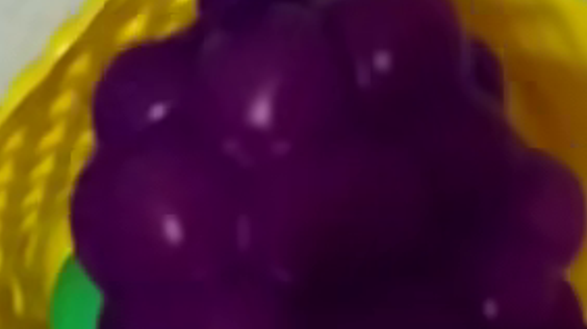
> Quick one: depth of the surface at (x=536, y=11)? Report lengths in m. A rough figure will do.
~0.16 meters
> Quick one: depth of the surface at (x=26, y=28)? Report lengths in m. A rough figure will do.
~0.27 meters
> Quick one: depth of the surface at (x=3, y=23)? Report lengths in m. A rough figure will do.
~0.27 meters
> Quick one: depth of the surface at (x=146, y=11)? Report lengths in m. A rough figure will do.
~0.16 meters
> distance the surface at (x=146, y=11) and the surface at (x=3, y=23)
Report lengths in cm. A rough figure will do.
~13 centimeters
